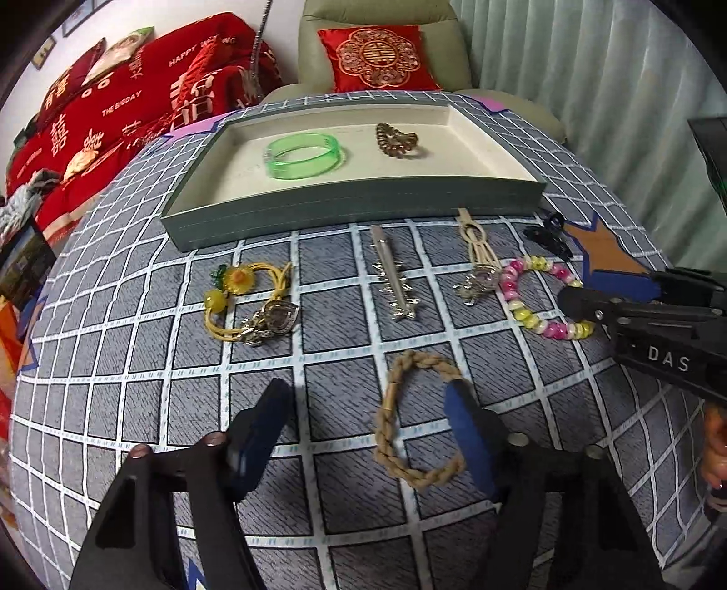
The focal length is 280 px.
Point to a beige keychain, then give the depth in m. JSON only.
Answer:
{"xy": [477, 259], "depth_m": 0.168}

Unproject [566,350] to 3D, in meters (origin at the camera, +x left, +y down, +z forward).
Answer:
(-0.117, 0.023, 0.133)

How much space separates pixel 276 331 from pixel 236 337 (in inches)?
0.91

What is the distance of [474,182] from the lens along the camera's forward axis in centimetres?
16.7

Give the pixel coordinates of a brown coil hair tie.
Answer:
(396, 140)

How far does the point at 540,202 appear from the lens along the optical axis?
0.21 m

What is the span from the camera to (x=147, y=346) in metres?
0.14

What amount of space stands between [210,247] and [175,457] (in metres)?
0.16

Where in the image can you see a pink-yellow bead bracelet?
(541, 295)

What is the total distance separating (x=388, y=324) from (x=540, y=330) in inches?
3.45

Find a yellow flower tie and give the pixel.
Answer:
(246, 300)

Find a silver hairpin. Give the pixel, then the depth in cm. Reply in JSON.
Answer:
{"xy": [393, 282], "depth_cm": 15.2}

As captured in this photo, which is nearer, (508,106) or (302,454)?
(302,454)

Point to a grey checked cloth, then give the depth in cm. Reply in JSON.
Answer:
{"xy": [136, 363], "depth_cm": 12.8}

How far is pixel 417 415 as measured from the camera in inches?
4.64

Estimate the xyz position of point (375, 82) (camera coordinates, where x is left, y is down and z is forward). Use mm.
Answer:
(-32, -818, 758)

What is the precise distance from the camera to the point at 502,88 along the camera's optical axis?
2.744 ft

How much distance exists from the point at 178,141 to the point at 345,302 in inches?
18.30

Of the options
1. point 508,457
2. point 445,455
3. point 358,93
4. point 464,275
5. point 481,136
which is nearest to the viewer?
point 508,457

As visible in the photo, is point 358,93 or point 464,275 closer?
point 464,275

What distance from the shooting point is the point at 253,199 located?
153 mm

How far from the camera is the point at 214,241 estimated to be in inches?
6.88

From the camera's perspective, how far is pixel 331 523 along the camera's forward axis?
91 mm
